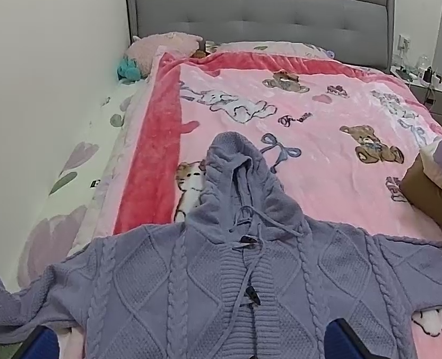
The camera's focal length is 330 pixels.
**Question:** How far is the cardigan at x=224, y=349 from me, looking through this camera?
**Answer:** Depth: 0.454 metres.

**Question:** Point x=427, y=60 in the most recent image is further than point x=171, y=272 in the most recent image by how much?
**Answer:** 1.329 metres farther.

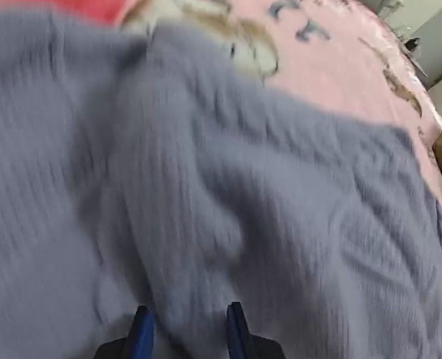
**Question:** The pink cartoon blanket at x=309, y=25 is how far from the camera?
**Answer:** Somewhere near 0.494 metres.

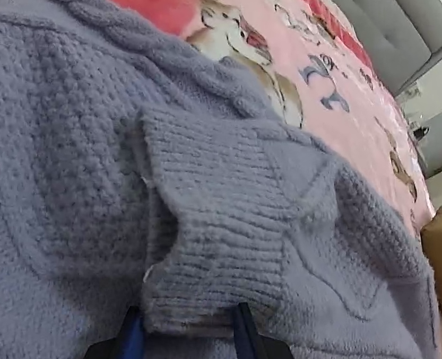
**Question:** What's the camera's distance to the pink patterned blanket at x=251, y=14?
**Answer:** 0.491 metres, roughly.

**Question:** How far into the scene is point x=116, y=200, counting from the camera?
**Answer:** Close to 0.104 metres.

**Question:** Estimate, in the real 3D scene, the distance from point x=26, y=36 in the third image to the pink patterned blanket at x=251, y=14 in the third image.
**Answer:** Around 0.462 metres, point to point.

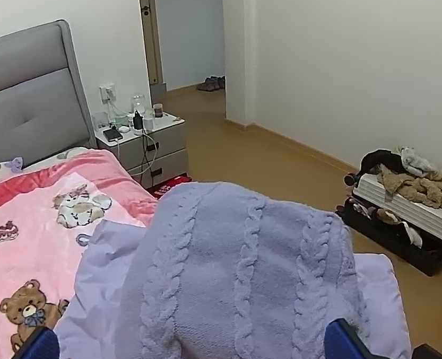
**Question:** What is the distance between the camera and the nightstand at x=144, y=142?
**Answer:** Looks like 1.633 metres.

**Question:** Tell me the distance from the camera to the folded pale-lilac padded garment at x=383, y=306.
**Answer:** Depth: 0.380 metres.

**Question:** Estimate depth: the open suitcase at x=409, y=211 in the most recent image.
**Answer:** It's about 1.303 metres away.

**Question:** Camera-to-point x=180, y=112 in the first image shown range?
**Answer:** Looks like 1.114 metres.

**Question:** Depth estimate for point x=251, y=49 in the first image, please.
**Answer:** 1.553 metres, roughly.

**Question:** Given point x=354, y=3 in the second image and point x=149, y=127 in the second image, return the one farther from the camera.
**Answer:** Point x=354, y=3 in the second image lies farther out.

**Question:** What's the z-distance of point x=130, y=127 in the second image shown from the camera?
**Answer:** 0.134 metres, roughly.

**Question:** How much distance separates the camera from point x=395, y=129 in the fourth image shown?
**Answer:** The camera is 1.731 metres from point x=395, y=129 in the fourth image shown.

